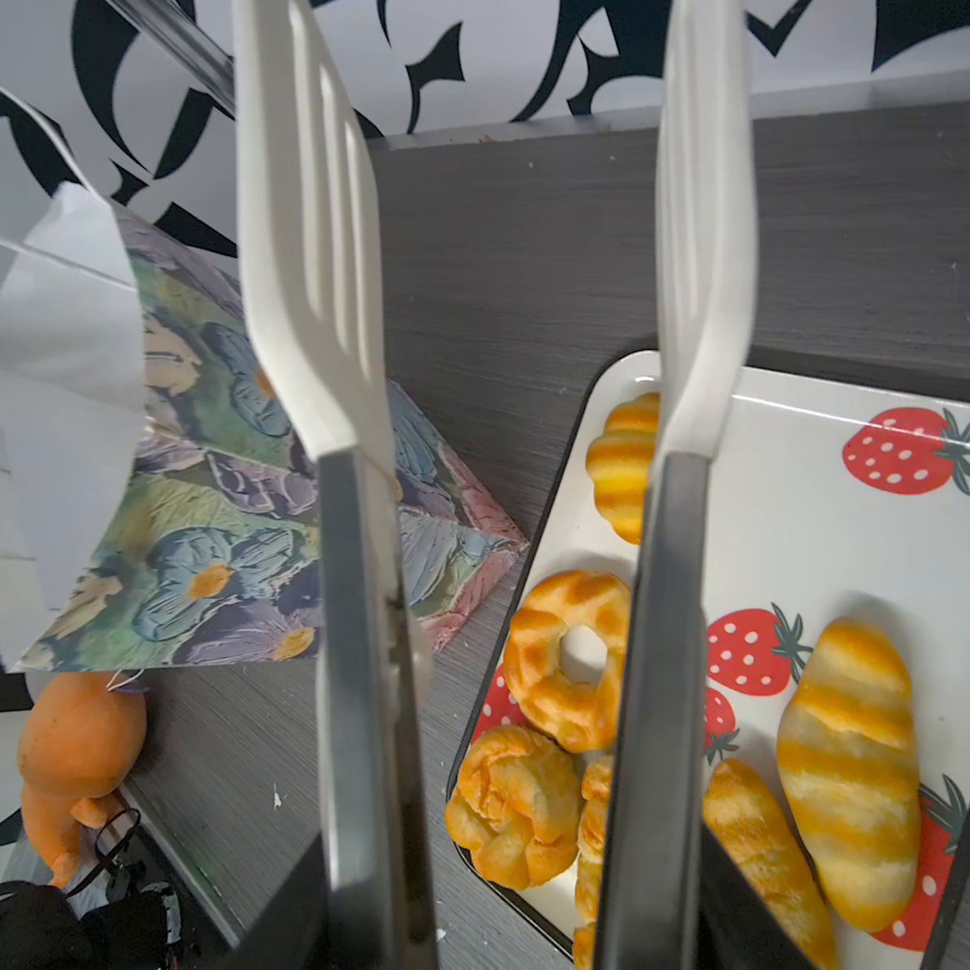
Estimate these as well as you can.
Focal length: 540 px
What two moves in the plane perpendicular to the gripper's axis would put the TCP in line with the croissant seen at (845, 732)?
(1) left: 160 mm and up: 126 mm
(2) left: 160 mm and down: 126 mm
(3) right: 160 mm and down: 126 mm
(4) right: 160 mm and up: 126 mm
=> 3
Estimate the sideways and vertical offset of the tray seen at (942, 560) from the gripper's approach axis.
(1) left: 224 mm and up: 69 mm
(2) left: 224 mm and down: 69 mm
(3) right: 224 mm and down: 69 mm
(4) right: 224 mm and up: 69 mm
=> 3
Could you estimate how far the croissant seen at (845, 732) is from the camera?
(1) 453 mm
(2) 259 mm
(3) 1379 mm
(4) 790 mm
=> 2
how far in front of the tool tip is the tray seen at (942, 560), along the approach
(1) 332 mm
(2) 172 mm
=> 2
